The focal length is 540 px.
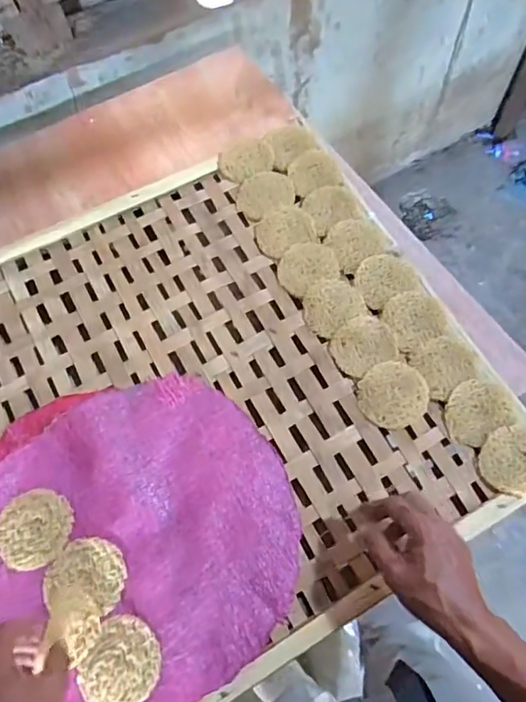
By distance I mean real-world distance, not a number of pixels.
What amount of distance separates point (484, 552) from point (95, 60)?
128.3 cm

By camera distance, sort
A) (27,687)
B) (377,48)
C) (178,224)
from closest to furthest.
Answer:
(27,687) → (178,224) → (377,48)

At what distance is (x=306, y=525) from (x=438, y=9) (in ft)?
3.791

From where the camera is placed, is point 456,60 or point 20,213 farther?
point 456,60

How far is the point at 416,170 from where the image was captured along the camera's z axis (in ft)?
5.454

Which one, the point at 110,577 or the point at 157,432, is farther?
the point at 157,432

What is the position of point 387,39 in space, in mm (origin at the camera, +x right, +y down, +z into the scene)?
(271, -679, 1162)

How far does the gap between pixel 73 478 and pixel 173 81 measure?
2.172 ft

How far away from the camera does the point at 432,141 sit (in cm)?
163.1

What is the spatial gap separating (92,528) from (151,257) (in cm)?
34.5

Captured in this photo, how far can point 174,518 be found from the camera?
23.04 inches

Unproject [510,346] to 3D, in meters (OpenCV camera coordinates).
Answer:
(0.322, -0.006, 0.697)

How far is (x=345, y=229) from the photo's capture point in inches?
28.31

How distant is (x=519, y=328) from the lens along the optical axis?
1.468 meters

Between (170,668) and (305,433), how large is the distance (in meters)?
0.273

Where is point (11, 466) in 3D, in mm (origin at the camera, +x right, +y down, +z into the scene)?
(-277, 127, 598)

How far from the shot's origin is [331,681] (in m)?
1.177

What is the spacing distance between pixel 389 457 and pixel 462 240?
1128mm

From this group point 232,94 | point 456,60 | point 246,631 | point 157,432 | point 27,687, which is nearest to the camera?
point 27,687

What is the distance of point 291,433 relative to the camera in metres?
0.628

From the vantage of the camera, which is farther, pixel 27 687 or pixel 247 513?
pixel 247 513

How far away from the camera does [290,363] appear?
66.2cm

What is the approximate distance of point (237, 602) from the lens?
55.1cm
